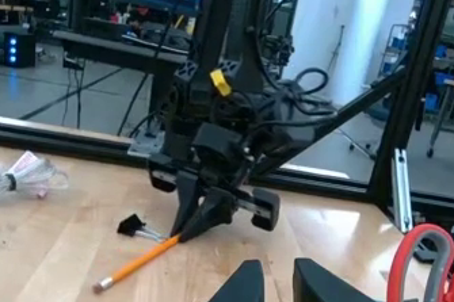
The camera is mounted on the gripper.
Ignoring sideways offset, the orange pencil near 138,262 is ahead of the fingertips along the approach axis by 301 millimetres.
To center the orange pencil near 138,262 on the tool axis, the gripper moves 108 millimetres left and 160 millimetres down.
